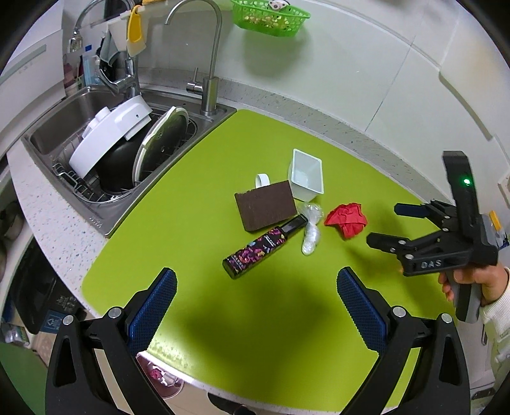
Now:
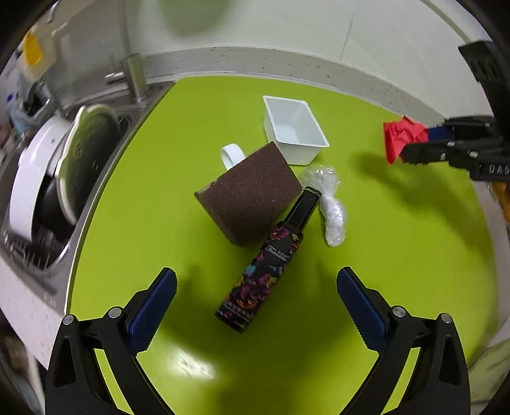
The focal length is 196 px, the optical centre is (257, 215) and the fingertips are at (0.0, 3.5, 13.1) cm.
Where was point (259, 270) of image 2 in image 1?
[256, 245]
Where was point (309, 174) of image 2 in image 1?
[304, 206]
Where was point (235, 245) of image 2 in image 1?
[246, 231]
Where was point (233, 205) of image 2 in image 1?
[254, 207]
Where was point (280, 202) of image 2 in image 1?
[281, 216]
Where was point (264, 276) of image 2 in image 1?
[258, 249]
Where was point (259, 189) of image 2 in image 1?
[271, 204]
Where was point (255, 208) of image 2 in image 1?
[266, 213]
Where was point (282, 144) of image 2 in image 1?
[293, 184]
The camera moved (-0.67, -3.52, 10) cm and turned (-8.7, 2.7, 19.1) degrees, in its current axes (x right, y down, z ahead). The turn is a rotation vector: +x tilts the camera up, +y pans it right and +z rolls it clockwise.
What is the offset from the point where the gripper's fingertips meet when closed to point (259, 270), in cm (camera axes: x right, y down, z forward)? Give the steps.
In image 1: (256, 245)
Lens distortion: small
With the camera's turn undone = (256, 245) rotated by (8.7, -2.7, -19.1) degrees = (252, 216)
Shift in y = 216 - 270 = -54 px
Pixels from centre = 216 - 215 = 1 px
Depth = (focal length * move down - pixels from centre * move ahead) / shift = (196 * (-3.52) - 1 * 10) / (-54) = (-689.92 - 10) / (-54) = -699.92 / (-54) = 13.0 cm
Right of the camera = (x - centre x) * depth / focal length = (259 - 257) * 13.0 / 196 = 0.1 cm
Down from the camera = (y - centre y) * depth / focal length = (270 - 215) * 13.0 / 196 = 3.6 cm
From the fingertips = (right, down, depth) - fingertips = (0.1, 3.6, 13.0) - (0.0, 3.5, 13.1) = (0.1, 0.1, -0.1) cm
Between the fingers? yes
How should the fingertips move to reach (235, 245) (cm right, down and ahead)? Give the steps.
In image 1: (246, 231)
Lens distortion: small
With the camera's turn undone = (246, 231) rotated by (8.7, -2.7, -19.1) degrees = (238, 206)
Shift in y = 206 - 245 = -39 px
Pixels from centre = 206 - 215 = -9 px
Depth = (focal length * move down - pixels from centre * move ahead) / shift = (196 * (-3.52) - (-9) * 10) / (-39) = (-689.92 - (-90)) / (-39) = -599.92 / (-39) = 15.4 cm
Right of the camera = (x - centre x) * depth / focal length = (235 - 257) * 15.4 / 196 = -1.7 cm
Down from the camera = (y - centre y) * depth / focal length = (245 - 215) * 15.4 / 196 = 2.4 cm
From the fingertips = (right, down, depth) - fingertips = (-1.7, 2.4, 15.4) - (0.0, 3.5, 13.1) = (-1.7, -1.1, 2.3) cm
Between the fingers? no
